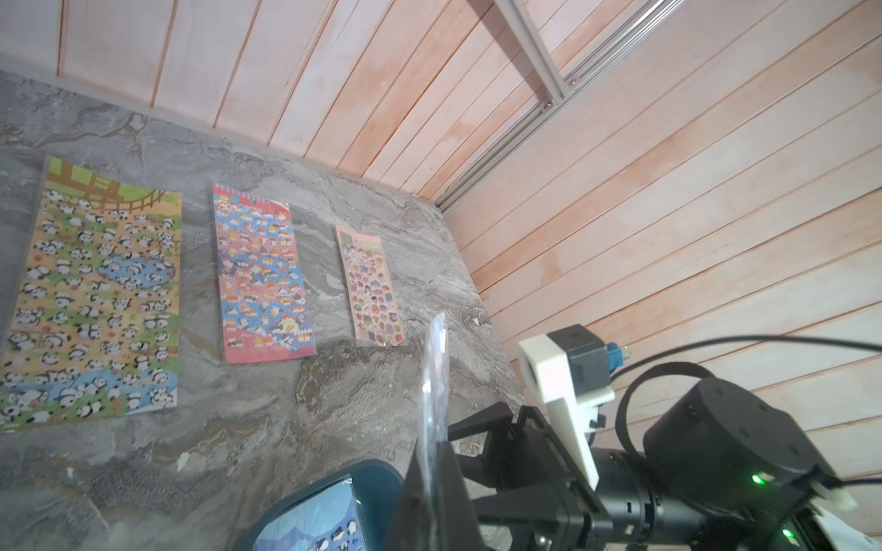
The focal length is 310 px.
the red-and-blue sheet seen at (x=262, y=281) z-depth (cm): 37.2
nearer of the green-and-yellow panda sheet seen at (x=95, y=295) and the narrower pink sheet seen at (x=373, y=285): green-and-yellow panda sheet
distance from the red-and-blue sheet seen at (x=262, y=281) to the green-and-yellow panda sheet seen at (x=95, y=295) (cm): 13.8
